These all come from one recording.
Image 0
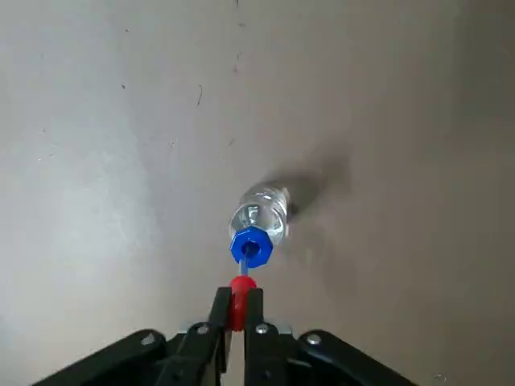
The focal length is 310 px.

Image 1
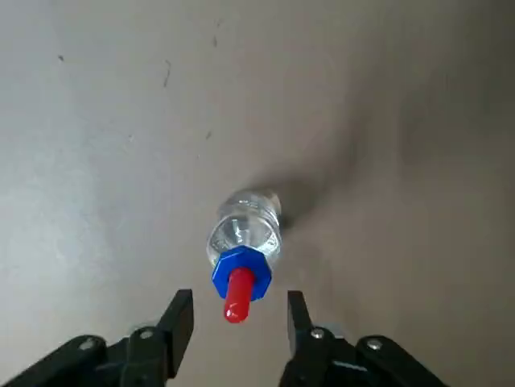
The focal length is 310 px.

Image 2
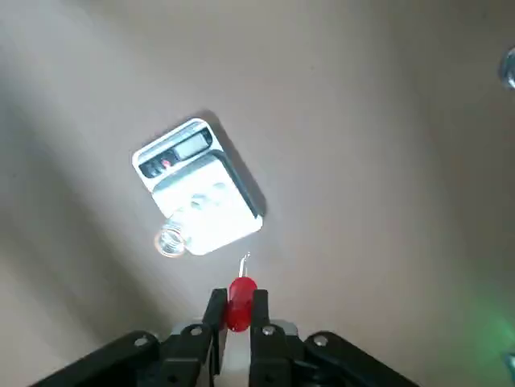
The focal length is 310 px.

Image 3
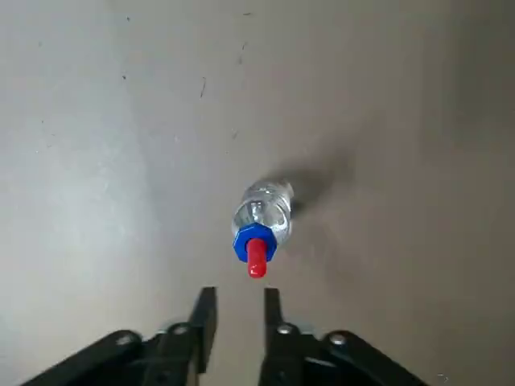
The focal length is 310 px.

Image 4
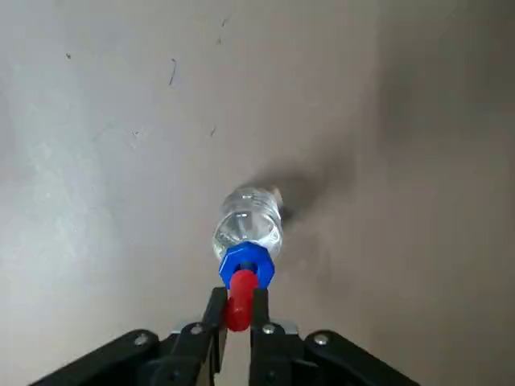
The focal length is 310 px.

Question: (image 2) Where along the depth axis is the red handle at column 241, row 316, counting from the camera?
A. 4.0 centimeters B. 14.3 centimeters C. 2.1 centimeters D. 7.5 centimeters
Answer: B

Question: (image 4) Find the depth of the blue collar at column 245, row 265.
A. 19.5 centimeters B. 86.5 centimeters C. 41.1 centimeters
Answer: A

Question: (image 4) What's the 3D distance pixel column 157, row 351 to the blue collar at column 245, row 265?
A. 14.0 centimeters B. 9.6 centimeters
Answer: B

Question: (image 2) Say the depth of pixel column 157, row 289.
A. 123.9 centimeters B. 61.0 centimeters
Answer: B

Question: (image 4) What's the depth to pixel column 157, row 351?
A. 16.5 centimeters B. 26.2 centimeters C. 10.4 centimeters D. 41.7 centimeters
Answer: C

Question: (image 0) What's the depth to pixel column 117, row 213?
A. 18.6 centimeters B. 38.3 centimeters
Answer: B

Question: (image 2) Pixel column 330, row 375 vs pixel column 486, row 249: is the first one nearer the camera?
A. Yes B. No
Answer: A

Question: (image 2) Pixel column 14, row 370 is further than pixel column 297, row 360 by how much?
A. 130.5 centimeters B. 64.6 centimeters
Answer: B

